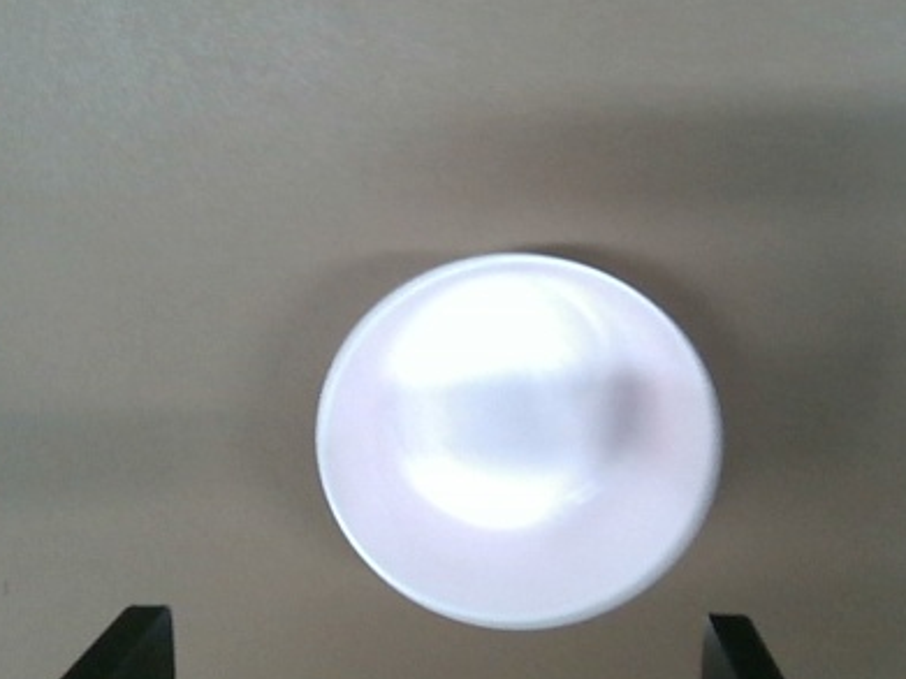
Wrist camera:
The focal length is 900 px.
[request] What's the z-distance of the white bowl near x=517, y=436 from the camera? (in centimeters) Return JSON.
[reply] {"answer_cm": 31}
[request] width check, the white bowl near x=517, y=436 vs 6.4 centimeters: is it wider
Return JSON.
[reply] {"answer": true}
